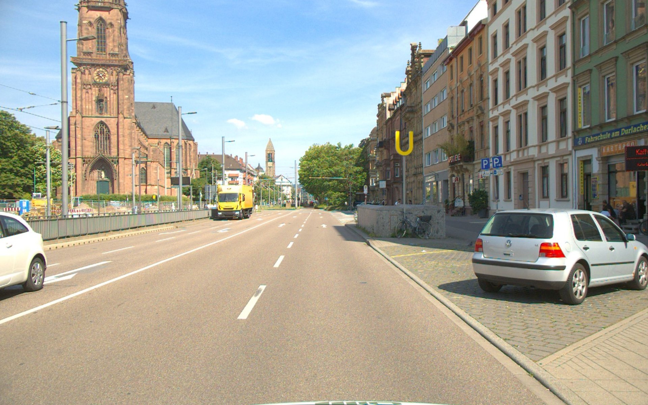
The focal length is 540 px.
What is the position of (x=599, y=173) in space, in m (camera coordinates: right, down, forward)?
(13.22, -1.19, 26.64)

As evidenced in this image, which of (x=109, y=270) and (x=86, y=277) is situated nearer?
(x=86, y=277)

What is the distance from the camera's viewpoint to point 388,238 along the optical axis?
21937 millimetres

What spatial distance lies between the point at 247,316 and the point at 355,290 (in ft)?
9.12

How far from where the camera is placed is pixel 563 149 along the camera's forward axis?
99.7ft

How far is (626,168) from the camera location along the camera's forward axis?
2225 centimetres

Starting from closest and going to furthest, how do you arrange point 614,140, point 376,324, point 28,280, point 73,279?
point 376,324 → point 28,280 → point 73,279 → point 614,140

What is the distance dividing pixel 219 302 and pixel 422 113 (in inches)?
2517

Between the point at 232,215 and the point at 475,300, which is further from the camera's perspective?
the point at 232,215

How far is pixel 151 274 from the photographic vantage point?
1135 cm

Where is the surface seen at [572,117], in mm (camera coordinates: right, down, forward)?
(13050, -4196, 29240)

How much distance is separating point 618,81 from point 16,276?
82.6ft

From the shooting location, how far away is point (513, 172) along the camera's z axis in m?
37.9

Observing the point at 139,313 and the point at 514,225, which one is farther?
the point at 514,225

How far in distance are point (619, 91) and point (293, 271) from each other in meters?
20.0

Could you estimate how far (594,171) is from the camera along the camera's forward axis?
27212mm

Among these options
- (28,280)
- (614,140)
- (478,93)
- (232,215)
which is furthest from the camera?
(232,215)

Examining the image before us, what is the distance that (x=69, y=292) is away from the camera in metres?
9.17

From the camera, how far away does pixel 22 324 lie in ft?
21.9

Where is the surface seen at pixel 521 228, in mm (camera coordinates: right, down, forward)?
(3602, 518, 10183)

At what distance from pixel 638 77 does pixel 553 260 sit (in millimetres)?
20222

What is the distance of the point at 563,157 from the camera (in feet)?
100.0

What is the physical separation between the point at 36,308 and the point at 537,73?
32.5 m
